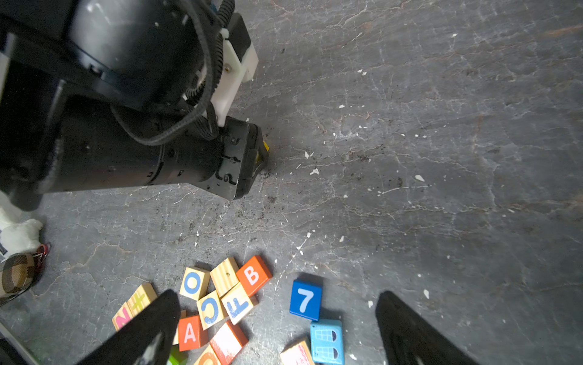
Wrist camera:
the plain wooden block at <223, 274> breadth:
3.4 centimeters
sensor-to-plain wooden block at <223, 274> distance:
24.0 centimeters
